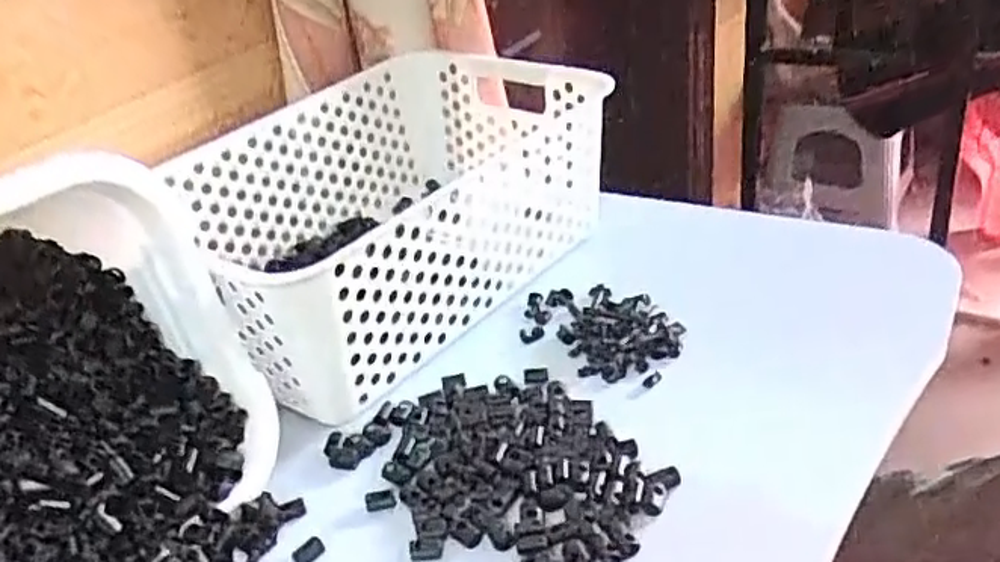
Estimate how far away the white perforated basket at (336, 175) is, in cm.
62.0
